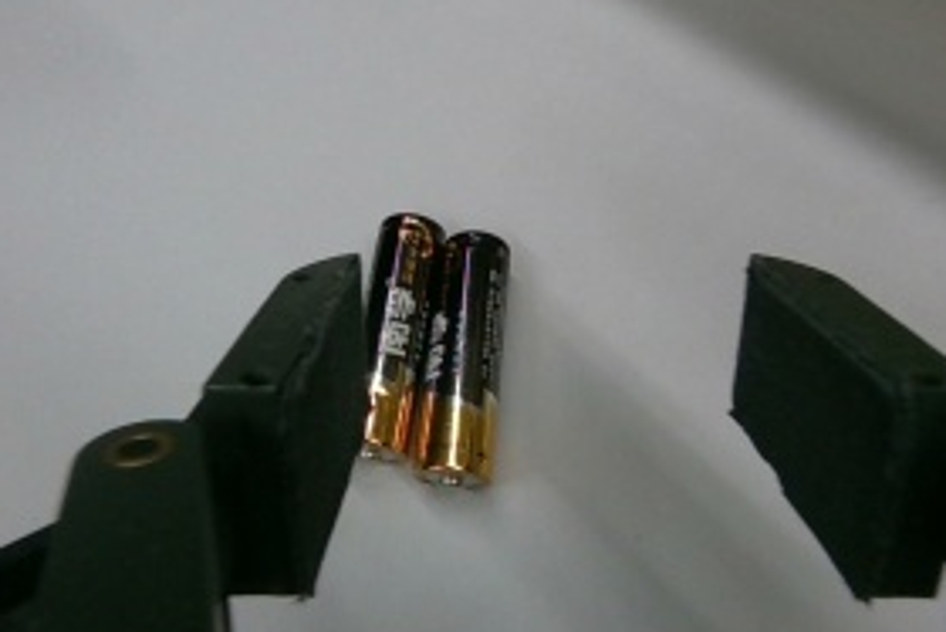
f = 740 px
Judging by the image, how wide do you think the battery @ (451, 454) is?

It measures about 1.3cm.

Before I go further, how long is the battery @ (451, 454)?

Estimated 4.8cm.

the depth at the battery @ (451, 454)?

Its depth is about 12.7cm.

